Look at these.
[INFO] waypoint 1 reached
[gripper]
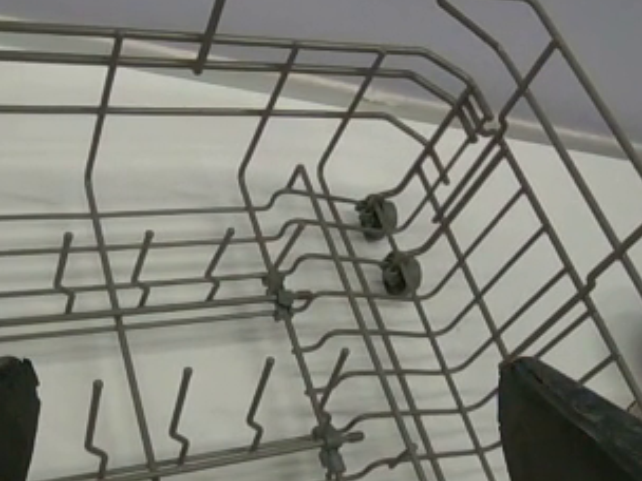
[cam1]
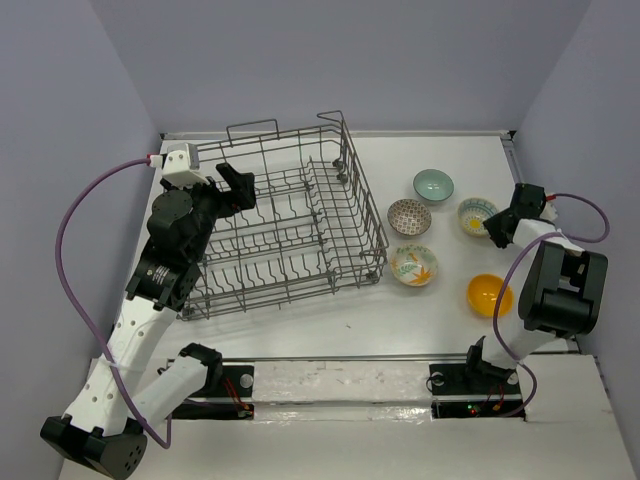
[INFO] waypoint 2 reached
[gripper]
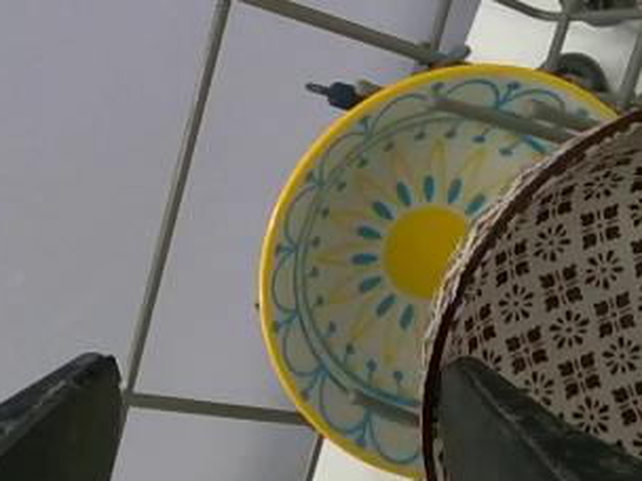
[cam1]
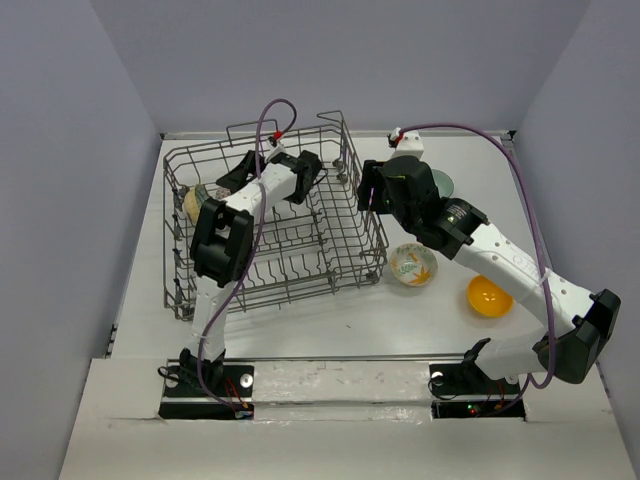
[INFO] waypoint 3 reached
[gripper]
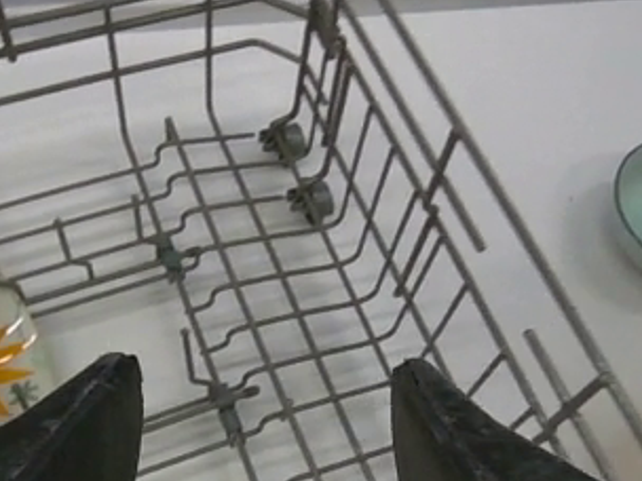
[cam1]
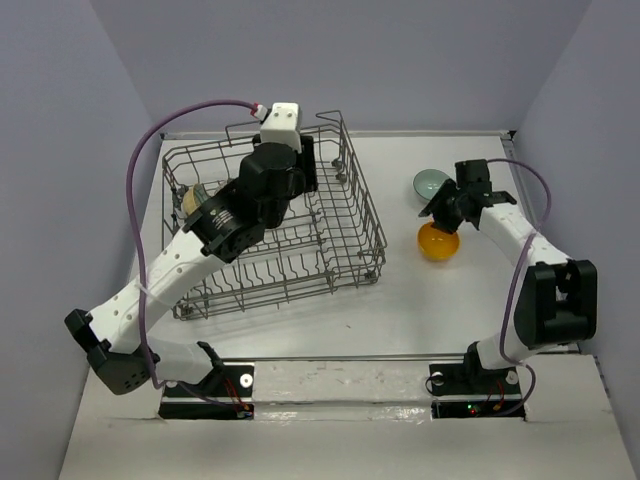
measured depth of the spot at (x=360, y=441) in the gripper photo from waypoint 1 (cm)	51.4
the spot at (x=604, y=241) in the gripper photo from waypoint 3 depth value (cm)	62.4
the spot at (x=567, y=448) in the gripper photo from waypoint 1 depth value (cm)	11.2
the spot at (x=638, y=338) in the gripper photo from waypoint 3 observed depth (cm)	58.8
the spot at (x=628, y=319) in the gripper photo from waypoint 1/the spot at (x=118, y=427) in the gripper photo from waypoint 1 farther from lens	spot at (x=628, y=319) in the gripper photo from waypoint 1
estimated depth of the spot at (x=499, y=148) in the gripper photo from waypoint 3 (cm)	65.2
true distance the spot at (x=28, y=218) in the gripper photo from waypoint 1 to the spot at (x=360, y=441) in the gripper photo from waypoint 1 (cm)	25.4
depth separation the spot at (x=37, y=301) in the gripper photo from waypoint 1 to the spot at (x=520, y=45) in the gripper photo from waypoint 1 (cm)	24.3
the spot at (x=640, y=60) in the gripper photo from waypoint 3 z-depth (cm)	71.8
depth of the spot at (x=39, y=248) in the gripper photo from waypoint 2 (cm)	43.0
